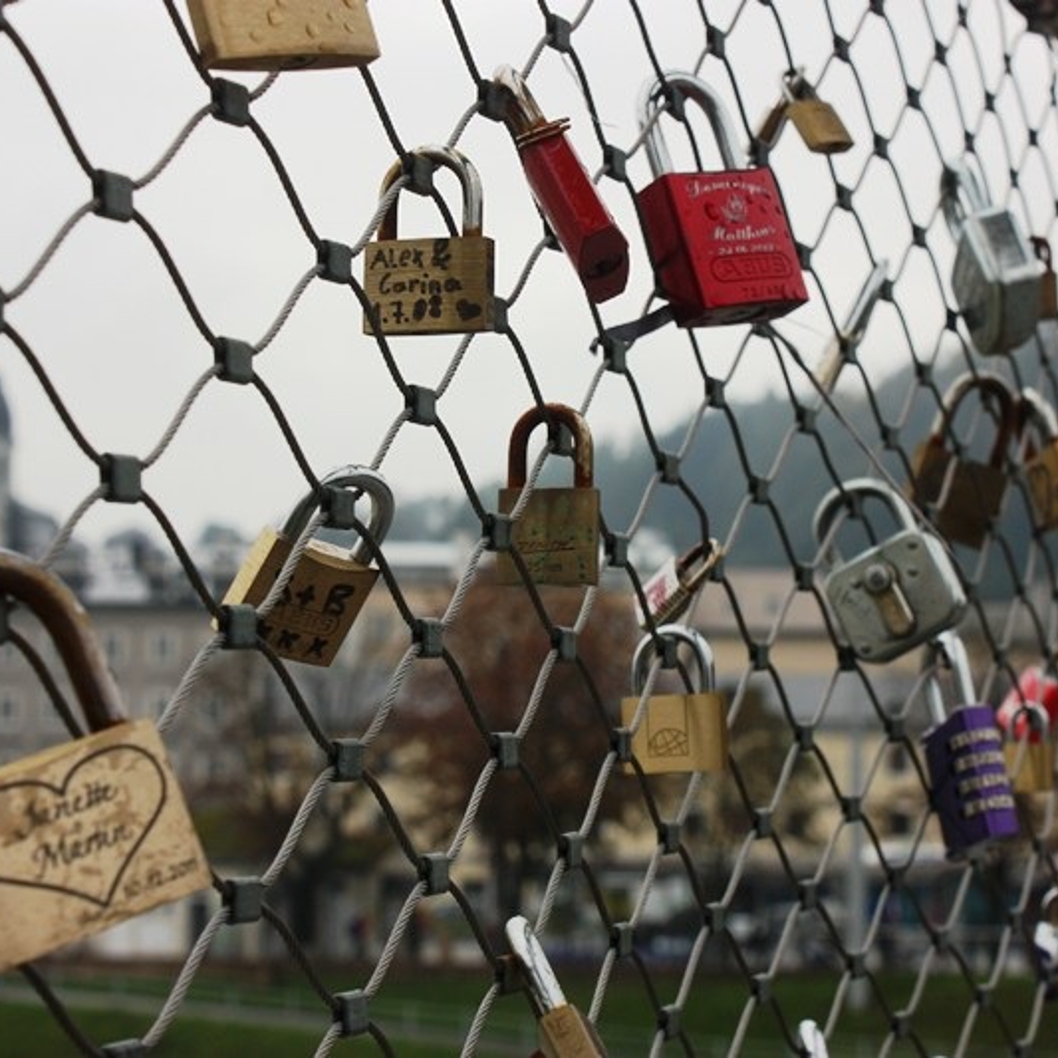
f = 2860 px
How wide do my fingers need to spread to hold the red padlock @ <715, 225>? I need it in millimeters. The red padlock @ <715, 225>: about 34 millimeters.
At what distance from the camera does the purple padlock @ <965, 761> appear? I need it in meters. It's roughly 0.858 meters from the lens.
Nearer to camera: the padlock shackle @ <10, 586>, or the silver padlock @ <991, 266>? The padlock shackle is in front.
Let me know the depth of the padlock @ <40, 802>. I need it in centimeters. 49.6 centimeters, roughly.
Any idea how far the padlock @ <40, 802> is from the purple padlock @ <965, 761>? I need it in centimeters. It's about 41.5 centimeters.
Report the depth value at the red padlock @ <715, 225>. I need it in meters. Roughly 0.706 meters from the viewpoint.
